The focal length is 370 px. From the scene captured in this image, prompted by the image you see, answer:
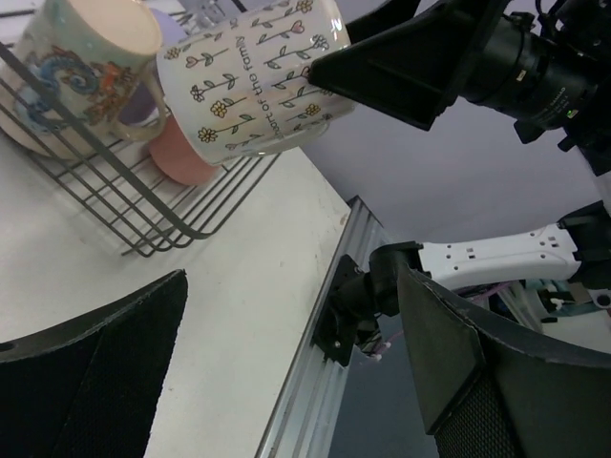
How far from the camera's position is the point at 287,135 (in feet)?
0.85

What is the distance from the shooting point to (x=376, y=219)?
85.2 cm

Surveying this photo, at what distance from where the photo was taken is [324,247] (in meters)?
0.65

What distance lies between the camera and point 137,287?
1.195 feet

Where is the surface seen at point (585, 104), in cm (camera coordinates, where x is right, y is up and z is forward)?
(20.4, 9.5, 27.3)

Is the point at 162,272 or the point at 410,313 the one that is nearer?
the point at 410,313

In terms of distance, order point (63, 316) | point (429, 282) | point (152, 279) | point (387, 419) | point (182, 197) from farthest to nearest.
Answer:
point (387, 419)
point (182, 197)
point (152, 279)
point (63, 316)
point (429, 282)

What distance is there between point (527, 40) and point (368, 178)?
1.813 feet

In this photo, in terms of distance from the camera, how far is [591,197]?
0.70m

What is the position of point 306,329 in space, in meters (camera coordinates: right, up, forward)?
(-0.007, -0.137, 0.524)

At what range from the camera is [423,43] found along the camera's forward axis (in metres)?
0.21

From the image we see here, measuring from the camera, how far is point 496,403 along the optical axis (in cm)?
7.8

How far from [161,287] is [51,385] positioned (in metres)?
0.06

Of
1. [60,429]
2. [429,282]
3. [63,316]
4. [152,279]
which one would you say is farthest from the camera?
[152,279]

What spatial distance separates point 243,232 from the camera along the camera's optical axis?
20.28 inches

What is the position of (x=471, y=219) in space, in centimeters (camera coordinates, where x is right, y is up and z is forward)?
(34.0, 2.6, 79.1)

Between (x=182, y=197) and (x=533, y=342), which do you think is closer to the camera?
(x=533, y=342)

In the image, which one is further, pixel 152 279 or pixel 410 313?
pixel 152 279

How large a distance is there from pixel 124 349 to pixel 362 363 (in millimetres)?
524

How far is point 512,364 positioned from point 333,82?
0.636 ft

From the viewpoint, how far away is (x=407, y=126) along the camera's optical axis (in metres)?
0.72

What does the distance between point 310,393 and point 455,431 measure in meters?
0.40

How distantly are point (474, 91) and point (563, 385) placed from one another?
0.25 metres
